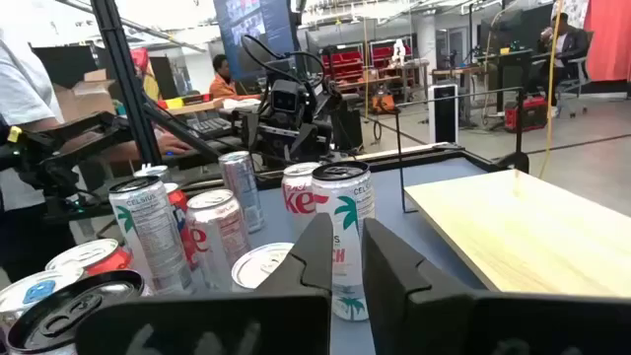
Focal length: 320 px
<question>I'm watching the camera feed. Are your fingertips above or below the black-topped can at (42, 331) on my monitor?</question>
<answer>above</answer>
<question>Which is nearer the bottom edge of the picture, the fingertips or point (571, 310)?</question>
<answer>point (571, 310)</answer>
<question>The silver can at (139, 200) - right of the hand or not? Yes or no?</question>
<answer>no</answer>
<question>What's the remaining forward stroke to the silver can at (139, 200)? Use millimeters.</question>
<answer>about 202 mm</answer>
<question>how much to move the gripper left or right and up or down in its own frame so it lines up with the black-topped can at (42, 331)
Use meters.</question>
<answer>left 0.173 m, down 0.093 m</answer>
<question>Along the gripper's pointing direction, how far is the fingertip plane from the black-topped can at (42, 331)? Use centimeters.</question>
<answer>about 4.6 cm</answer>
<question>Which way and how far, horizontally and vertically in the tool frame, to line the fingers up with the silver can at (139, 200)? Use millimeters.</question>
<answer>left 198 mm, down 80 mm</answer>
